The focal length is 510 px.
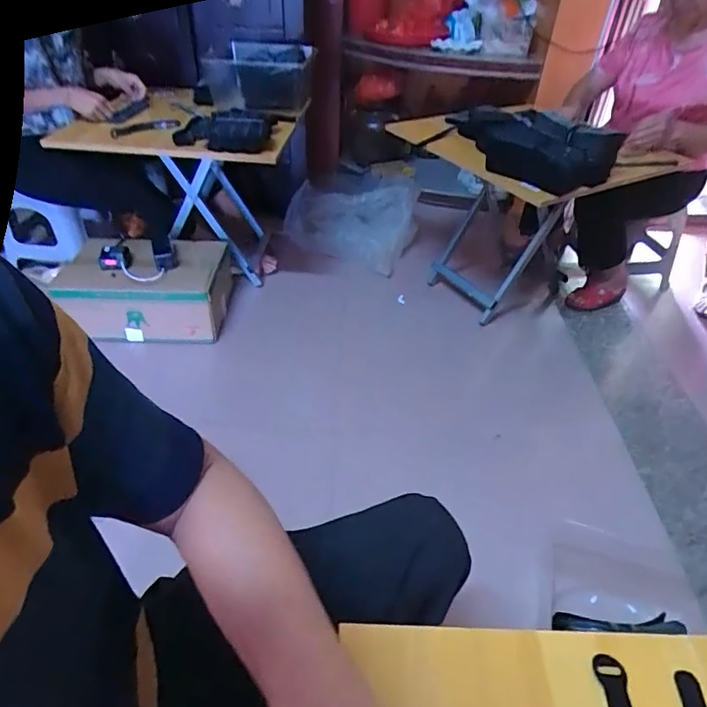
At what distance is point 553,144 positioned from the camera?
113.7cm

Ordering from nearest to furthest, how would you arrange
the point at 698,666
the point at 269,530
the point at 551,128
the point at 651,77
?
the point at 269,530 → the point at 698,666 → the point at 551,128 → the point at 651,77

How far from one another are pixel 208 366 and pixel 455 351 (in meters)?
0.808

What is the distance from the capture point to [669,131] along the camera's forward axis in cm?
136.1

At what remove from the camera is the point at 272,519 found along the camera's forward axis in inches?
14.78

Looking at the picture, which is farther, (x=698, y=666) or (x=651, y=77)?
(x=651, y=77)

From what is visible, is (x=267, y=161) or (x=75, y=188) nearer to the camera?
(x=267, y=161)

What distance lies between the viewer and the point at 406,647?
0.411 metres

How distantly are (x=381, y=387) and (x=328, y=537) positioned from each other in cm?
117.9

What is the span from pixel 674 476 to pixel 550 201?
27.63 inches

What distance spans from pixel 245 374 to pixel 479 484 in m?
0.825

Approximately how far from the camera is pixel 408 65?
1.766 meters

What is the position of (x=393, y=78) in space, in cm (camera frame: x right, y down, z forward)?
(14.3, -99.2, 183.2)

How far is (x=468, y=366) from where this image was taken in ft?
5.317

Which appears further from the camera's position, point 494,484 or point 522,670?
point 494,484

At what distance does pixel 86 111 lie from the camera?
1.318 m

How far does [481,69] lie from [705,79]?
843 millimetres

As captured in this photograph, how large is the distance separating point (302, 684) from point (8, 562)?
16.4 centimetres

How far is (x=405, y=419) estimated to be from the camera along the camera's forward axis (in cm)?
165.2

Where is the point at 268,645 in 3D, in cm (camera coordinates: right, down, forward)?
(-5.0, 17.3, 30.0)

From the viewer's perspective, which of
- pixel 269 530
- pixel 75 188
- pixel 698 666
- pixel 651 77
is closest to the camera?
pixel 269 530

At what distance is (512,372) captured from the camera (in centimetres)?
158.2

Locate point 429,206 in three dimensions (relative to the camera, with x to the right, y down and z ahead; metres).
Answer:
(0.348, -0.670, 2.318)
